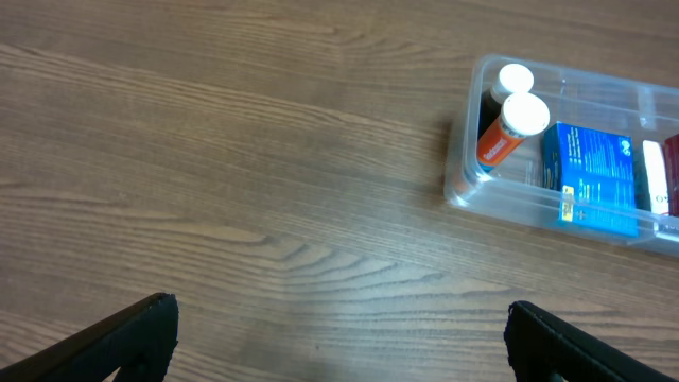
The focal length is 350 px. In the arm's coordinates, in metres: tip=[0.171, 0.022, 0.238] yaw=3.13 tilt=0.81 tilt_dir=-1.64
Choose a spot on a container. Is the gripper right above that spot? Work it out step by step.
Container: at (623, 106)
Going straight down, the gripper lands at: (324, 316)
Error right in the picture ≈ 0.289 m
Error up in the picture ≈ 0.195 m
Picture right, in the arm's axes = (cos(yaw), sin(yaw)) = (cos(3.13), sin(3.13)) = (-1.000, 0.012)
Picture up, in the arm's axes = (-sin(yaw), cos(yaw)) = (-0.012, -1.000)
Move = error right × picture right + error up × picture up = 0.289 × (-1.000, 0.012) + 0.195 × (-0.012, -1.000) = (-0.291, -0.192) m
New position = tip + move = (0.171, 0.022) + (-0.291, -0.192) = (-0.120, -0.170) m
Length of the move = √((-0.291)² + (-0.192)²) = 0.349 m
Lined up (within 0.02 m)? 0.349 ≥ 0.02, so no
